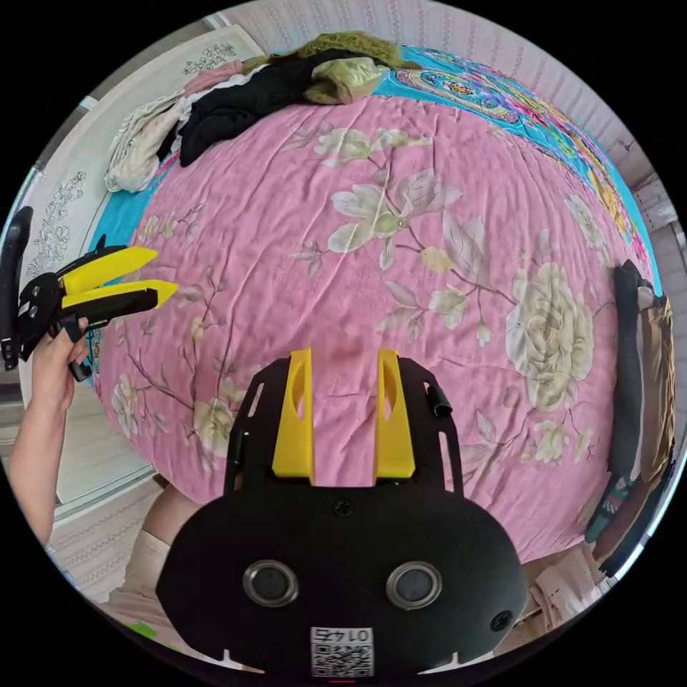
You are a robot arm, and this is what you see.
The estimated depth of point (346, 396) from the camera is 149 mm.
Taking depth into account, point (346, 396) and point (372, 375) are 25 mm apart.
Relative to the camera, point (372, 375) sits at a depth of 147 mm.
